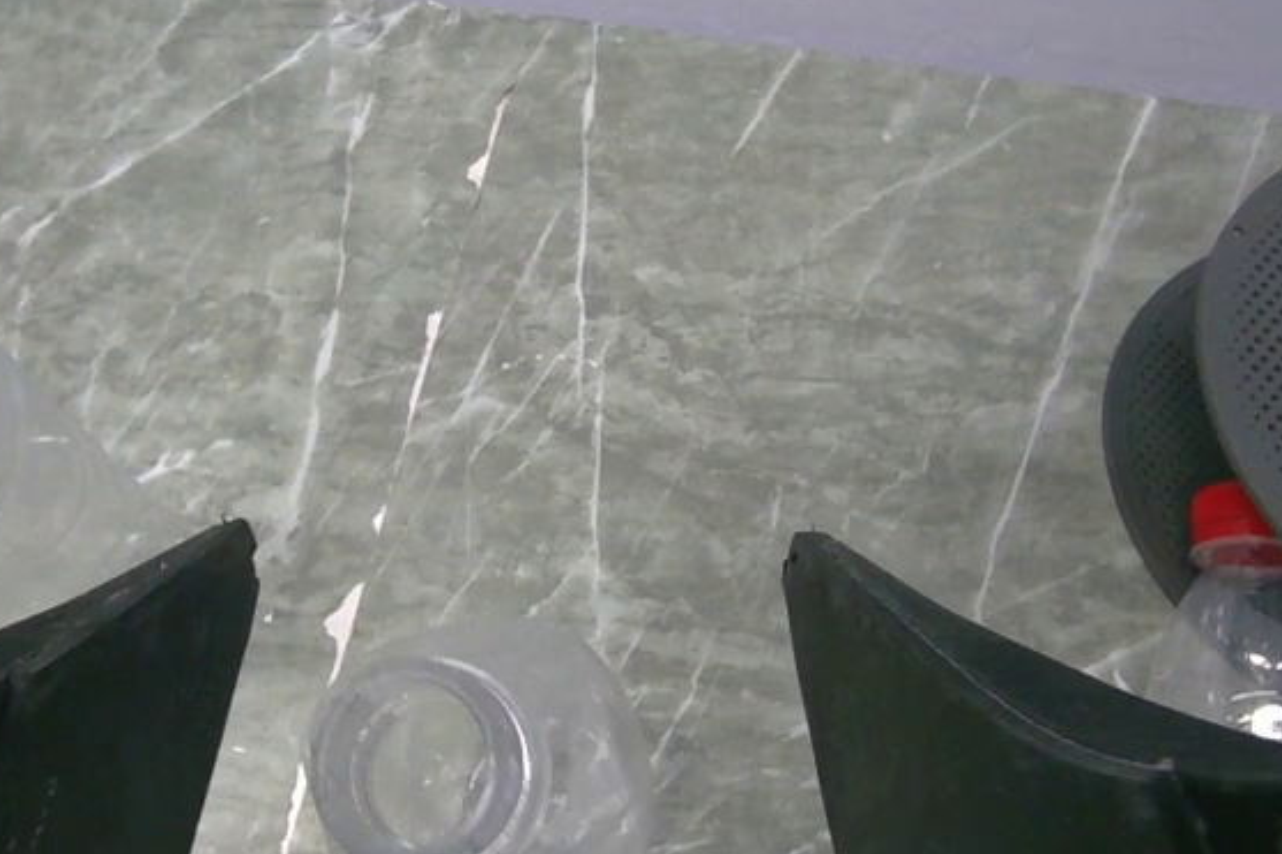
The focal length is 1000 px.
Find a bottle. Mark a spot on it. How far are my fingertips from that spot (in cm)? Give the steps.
Where the fingertips would meet: pixel (515, 551), depth ≈ 14.9 cm
Bottle: pixel (477, 763), depth ≈ 32.5 cm
Forward = object depth - fingertip depth = 32.5 - 14.9 = 17.6 cm
Right of the fingertips ≈ -1.9 cm
Down from the fingertips ≈ 9.1 cm
Total distance = √(forward² + right² + down²) = √(17.6² + (-1.9)² + 9.1²) = 19.9 cm
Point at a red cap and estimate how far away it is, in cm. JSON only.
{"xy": [1230, 516], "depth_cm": 31.0}
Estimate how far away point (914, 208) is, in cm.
40.6
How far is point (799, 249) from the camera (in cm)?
40.1
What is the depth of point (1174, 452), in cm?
34.9
